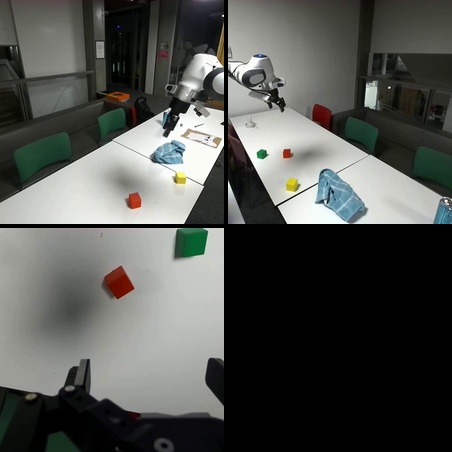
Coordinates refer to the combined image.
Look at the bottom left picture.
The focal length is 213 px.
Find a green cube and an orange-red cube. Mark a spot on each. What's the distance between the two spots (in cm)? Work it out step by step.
Green cube: at (192, 242), depth ≈ 46.2 cm
Orange-red cube: at (119, 283), depth ≈ 50.0 cm
Offset in the image plane ≈ 17.3 cm
Depth offset = 50.0 - 46.2 = 3.8 cm
Total distance = sqrt(offset in the image plane^2 + depth offset^2) = sqrt(17.3^2 + 3.8^2) = 17.7 cm
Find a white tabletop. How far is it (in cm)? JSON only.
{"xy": [173, 321], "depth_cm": 64.9}
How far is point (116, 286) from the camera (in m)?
0.504
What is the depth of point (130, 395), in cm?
86.0
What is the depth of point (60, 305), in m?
0.577
